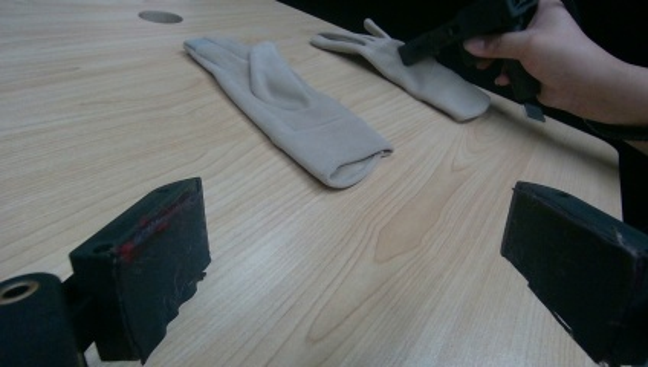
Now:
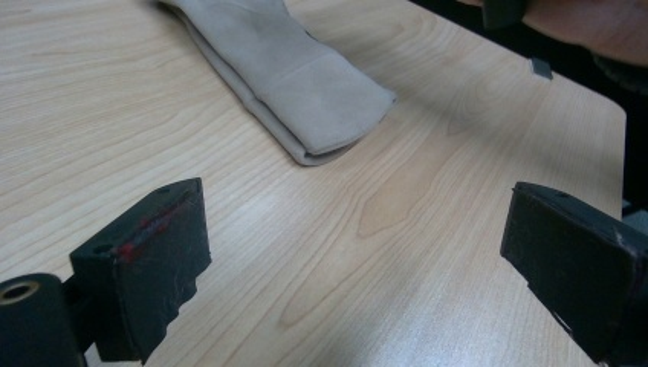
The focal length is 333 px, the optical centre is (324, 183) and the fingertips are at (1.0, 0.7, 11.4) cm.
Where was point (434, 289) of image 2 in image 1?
[450, 310]
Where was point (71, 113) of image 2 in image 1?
[113, 153]
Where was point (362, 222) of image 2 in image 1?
[379, 248]
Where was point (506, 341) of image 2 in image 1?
[523, 360]
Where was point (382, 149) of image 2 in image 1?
[393, 183]
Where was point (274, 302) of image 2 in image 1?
[301, 319]
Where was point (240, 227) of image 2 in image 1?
[267, 251]
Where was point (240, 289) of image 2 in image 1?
[270, 307]
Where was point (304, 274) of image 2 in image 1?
[328, 294]
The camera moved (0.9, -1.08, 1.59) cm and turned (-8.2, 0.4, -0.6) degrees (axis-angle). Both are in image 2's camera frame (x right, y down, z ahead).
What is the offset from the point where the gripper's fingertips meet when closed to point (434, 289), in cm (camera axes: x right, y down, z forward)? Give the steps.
In image 1: (450, 310)
Lens distortion: small
Corrected for the turn = (450, 310) rotated by (8.2, -0.4, 0.6) degrees = (441, 259)
Shift in y = 259 − 289 = -30 px
Pixels from centre = 259 − 183 = 76 px
Depth = (focal length × move down − pixels from centre × move ahead) ÷ shift = (333 × (-1.08) − 76 × 1.59) ÷ (-30) = (-359.64 − 120.84) ÷ (-30) = -480.48 ÷ (-30) = 16.0 cm
Right of the camera = (x − centre x) × depth ÷ focal length = (434 − 324) × 16.0 ÷ 333 = 5.3 cm
Down from the camera = (y − centre y) × depth ÷ focal length = (289 − 183) × 16.0 ÷ 333 = 5.1 cm
Offset = (right, down, depth) − fingertips = (5.3, 5.1, 16.0) − (1.0, 0.7, 11.4) = (4.3, 4.4, 4.6) cm
Would closing now pinch that exact spot? no
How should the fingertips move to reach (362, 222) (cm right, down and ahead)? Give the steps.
In image 1: (379, 248)
Lens distortion: small
Corrected for the turn = (379, 248) rotated by (8.2, -0.4, 0.6) degrees = (375, 200)
Shift in y = 200 − 222 = -22 px
Pixels from centre = 200 − 183 = 17 px
Depth = (focal length × move down − pixels from centre × move ahead) ÷ shift = (333 × (-1.08) − 17 × 1.59) ÷ (-22) = (-359.64 − 27.03) ÷ (-22) = -386.67 ÷ (-22) = 17.6 cm
Right of the camera = (x − centre x) × depth ÷ focal length = (362 − 324) × 17.6 ÷ 333 = 2.0 cm
Down from the camera = (y − centre y) × depth ÷ focal length = (222 − 183) × 17.6 ÷ 333 = 2.1 cm
Offset = (right, down, depth) − fingertips = (2.0, 2.1, 17.6) − (1.0, 0.7, 11.4) = (1.0, 1.4, 6.2) cm
Would closing now pinch that exact spot? no
